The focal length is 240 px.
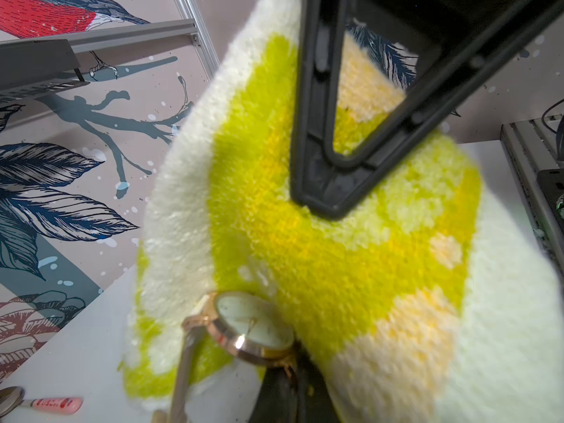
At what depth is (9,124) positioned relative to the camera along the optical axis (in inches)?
17.34

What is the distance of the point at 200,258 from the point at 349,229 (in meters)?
0.059

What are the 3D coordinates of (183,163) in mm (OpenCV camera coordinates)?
(-29, -13, 71)

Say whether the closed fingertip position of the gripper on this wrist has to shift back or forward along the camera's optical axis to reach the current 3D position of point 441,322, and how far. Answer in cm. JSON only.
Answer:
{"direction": "back", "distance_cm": 4.7}

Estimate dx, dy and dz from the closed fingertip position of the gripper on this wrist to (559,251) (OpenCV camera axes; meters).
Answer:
(0.316, -0.006, 0.165)

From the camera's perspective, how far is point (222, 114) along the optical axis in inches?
2.60

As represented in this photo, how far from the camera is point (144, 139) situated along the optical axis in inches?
24.58

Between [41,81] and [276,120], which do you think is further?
[41,81]

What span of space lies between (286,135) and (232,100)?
0.057 feet

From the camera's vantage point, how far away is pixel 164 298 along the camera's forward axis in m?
0.097

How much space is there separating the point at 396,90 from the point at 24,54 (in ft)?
1.667

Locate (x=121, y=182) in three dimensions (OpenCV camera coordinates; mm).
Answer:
(-384, -65, 585)

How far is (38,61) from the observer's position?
0.354 meters

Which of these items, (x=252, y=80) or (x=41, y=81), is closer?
(x=252, y=80)

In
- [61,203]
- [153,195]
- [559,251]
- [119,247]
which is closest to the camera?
[153,195]

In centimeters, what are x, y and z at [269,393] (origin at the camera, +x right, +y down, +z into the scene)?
(-0.3, 4.7, 6.7)

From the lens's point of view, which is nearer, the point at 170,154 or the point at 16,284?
the point at 170,154

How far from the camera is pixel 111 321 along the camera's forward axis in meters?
0.436

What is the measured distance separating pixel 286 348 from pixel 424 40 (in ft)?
0.332

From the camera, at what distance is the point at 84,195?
0.528 metres

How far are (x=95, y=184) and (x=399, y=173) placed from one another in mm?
656

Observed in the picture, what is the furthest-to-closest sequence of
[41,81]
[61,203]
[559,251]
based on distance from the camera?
[61,203] > [41,81] > [559,251]

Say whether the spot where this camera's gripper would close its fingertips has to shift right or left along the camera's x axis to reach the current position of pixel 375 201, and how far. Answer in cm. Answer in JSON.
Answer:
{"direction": "right", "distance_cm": 2.1}

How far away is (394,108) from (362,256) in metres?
0.039

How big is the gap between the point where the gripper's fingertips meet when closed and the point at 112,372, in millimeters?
385

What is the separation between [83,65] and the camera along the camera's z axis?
0.519 m

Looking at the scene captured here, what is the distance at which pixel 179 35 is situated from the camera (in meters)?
0.682
